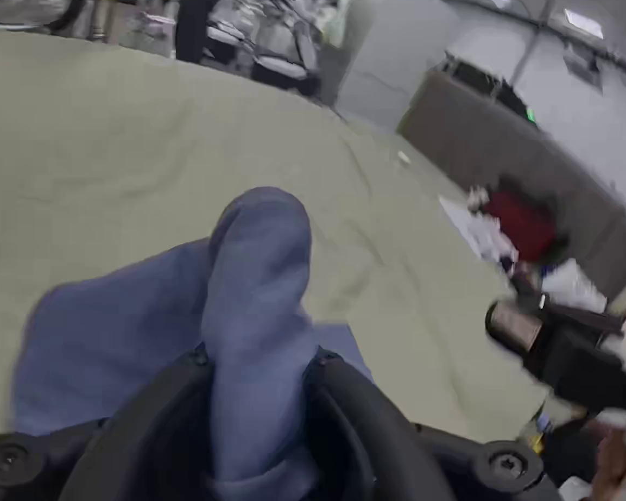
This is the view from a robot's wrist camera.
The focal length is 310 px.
How much farther the point at (173, 114) is than the point at (40, 359) from the camera: 36.3 cm.
How much farther the point at (185, 185) is than the point at (50, 214) from the camera: 13.7 cm.
How much farther the point at (443, 124) is than the point at (448, 318) from the camera: 69.2 cm.
The point at (407, 378) has a depth from the camera of 30.7 cm.
The distance of the point at (407, 378) from the point at (173, 114) is about 55.7 cm.
